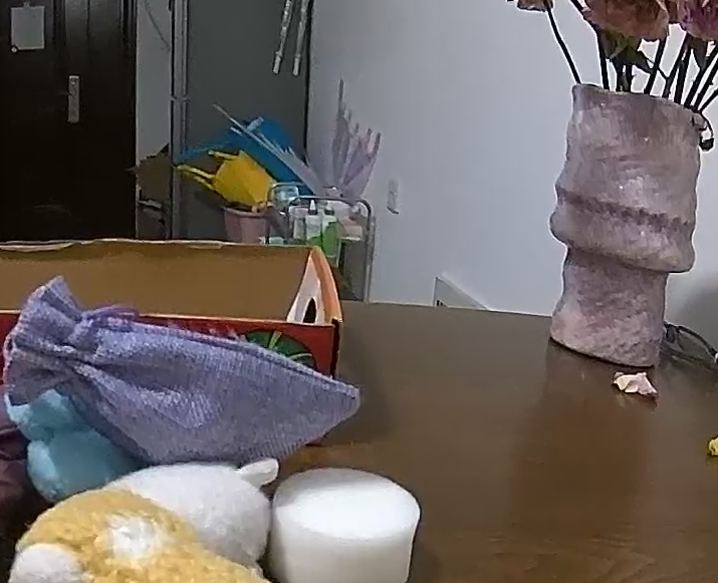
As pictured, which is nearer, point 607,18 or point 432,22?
point 607,18

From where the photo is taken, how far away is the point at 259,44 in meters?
2.951

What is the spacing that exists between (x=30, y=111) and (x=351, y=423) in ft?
14.754

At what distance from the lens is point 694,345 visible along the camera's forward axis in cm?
69.0

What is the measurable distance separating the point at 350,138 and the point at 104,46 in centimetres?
265.0

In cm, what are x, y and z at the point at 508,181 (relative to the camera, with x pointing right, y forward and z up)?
(27.8, 135.9, 21.1)

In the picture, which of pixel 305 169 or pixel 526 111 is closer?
pixel 526 111

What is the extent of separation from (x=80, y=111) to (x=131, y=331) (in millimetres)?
4573

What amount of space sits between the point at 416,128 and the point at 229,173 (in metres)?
1.047

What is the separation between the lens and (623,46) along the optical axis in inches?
21.92

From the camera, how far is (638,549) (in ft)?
1.109

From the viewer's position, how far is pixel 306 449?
0.393 metres

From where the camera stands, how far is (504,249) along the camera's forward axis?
136.8 centimetres

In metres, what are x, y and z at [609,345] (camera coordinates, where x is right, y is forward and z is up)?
(0.221, 0.636, -0.036)

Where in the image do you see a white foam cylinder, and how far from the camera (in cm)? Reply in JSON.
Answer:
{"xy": [345, 525], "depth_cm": 26.5}

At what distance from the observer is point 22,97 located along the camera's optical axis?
4.251 m

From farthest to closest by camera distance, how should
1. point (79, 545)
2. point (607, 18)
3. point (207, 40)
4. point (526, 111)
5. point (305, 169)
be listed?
point (207, 40)
point (305, 169)
point (526, 111)
point (607, 18)
point (79, 545)

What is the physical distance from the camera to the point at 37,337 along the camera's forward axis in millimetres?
245
